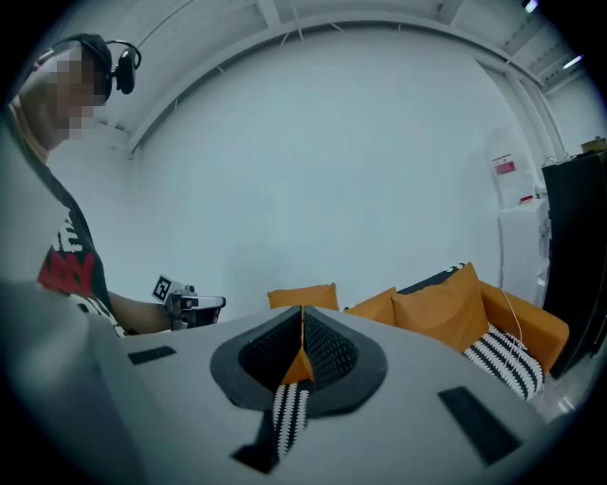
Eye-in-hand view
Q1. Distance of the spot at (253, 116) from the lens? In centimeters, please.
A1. 73.6cm

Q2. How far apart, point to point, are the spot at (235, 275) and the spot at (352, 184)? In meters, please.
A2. 0.843m

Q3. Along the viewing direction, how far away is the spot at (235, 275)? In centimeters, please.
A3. 81.9cm

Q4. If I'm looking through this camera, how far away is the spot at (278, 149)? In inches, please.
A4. 28.6in

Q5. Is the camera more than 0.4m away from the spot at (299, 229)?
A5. Yes

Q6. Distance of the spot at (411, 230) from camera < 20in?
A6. No

